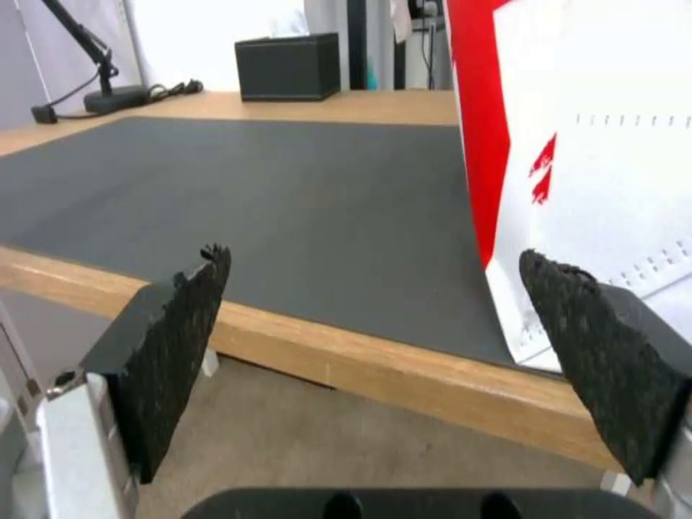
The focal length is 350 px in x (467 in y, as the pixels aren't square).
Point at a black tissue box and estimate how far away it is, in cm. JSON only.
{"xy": [280, 69], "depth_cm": 73.1}
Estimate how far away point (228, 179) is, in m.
0.423
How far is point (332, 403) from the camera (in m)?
1.253
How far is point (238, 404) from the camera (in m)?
1.255
